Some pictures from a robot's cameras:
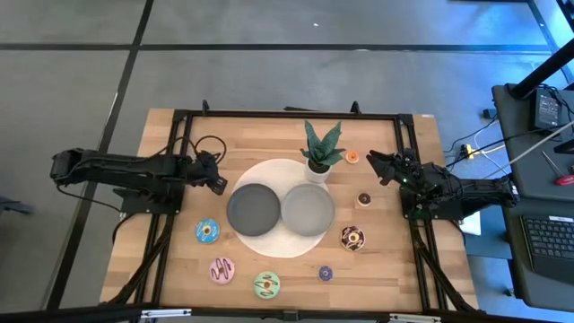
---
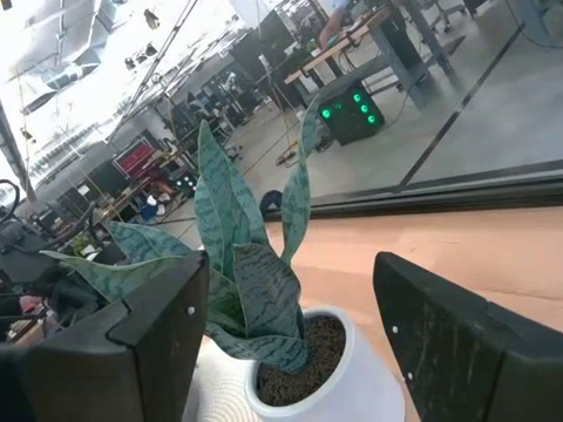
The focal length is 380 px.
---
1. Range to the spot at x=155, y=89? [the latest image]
about 443 centimeters
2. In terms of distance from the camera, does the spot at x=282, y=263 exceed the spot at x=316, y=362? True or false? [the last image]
false
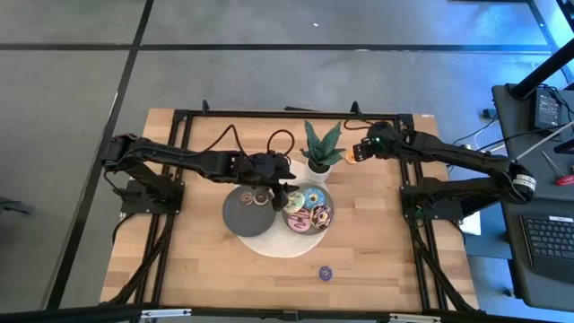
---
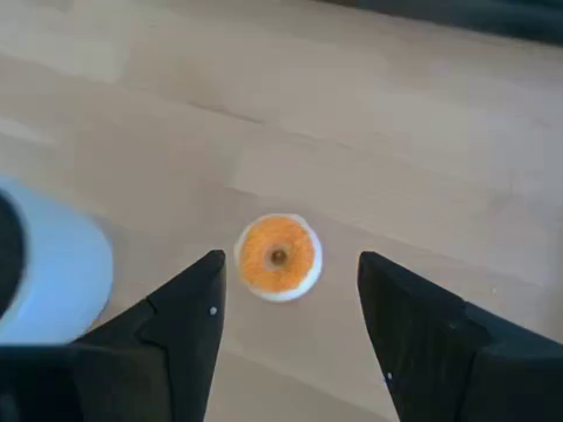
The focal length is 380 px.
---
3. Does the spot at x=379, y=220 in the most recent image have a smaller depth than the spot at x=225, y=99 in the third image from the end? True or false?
true
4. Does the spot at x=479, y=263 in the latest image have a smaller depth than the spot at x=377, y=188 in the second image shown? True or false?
true
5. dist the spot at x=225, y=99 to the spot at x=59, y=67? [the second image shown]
about 186 centimeters
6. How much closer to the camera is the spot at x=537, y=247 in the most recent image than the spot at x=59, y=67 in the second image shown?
383 centimeters
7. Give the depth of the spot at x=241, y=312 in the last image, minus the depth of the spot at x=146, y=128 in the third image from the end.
-426 centimeters
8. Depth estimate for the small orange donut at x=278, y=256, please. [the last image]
about 21 centimeters
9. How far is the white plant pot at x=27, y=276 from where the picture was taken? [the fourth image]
about 16 centimeters
